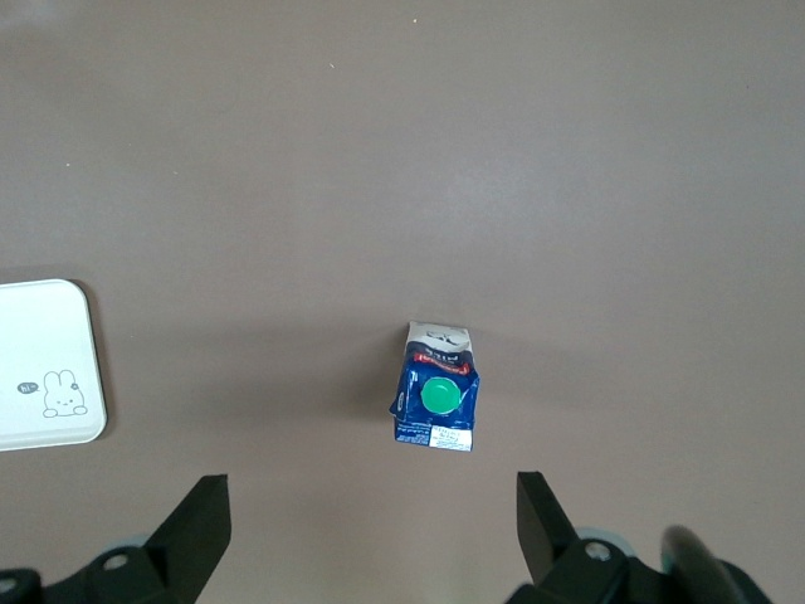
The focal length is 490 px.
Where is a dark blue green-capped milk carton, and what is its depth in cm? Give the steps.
Position in the image: (437, 400)
Edges: (399, 381), (477, 391)
Span in pixels = √((477 − 399)² + (391 − 381)²) = 79 px
Actual span ≈ 7.3 cm
Distance from the camera = focal length × actual span ÷ span in pixels = 490 × 7.3 ÷ 79 = 45.3 cm
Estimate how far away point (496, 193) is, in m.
0.612
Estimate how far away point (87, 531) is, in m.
0.678
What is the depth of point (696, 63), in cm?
58.8
